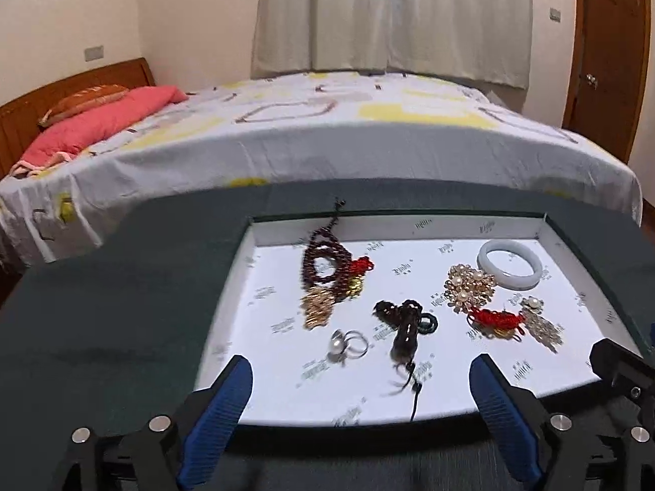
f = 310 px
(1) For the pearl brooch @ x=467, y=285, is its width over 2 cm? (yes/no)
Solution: Yes
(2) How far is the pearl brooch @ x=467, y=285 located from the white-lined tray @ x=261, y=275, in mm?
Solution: Approximately 184 mm.
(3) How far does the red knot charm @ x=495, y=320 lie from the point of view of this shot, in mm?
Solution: 218 mm, roughly.
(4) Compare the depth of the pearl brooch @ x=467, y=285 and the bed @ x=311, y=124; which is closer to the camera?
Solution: The pearl brooch, I think.
